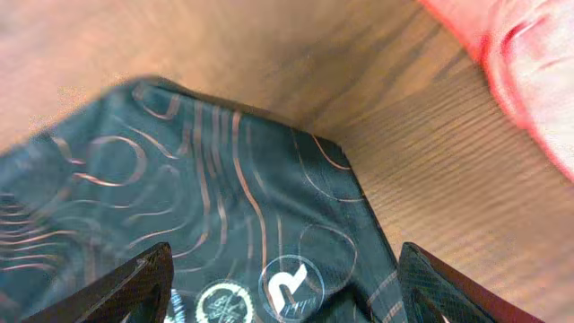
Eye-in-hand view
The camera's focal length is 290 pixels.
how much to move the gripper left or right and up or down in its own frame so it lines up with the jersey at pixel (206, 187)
6.0 cm left, 4.0 cm down

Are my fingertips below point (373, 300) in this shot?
no

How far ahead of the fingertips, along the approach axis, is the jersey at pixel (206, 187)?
12.0 cm

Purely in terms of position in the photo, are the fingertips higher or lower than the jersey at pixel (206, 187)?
lower

